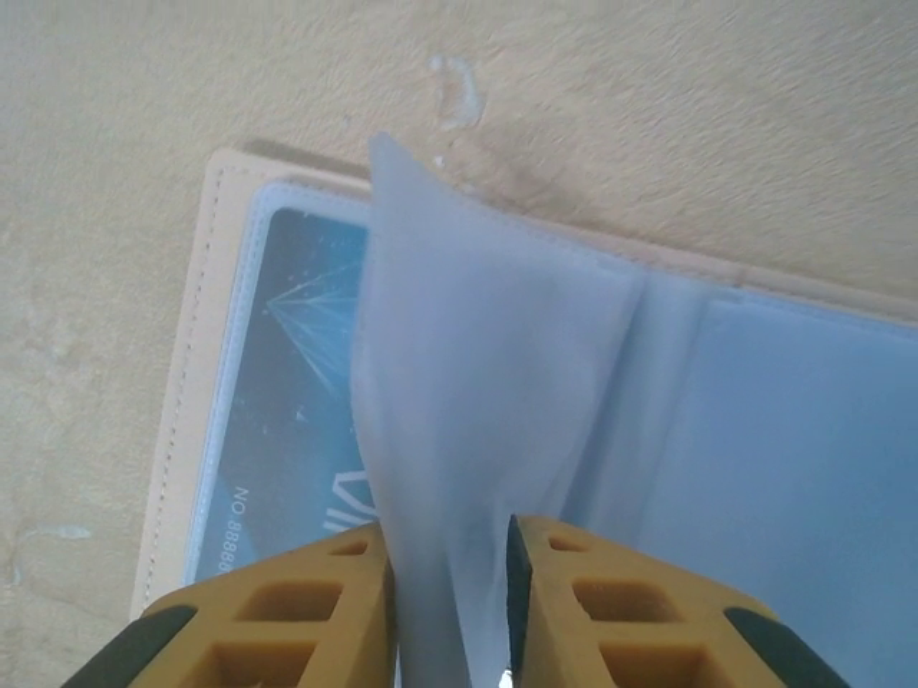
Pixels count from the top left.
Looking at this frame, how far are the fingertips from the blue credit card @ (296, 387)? 4.5 cm
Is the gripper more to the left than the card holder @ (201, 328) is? no
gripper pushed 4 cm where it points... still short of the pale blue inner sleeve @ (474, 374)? no
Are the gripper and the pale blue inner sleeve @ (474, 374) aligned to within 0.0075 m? no
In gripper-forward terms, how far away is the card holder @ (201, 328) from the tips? 3.6 cm
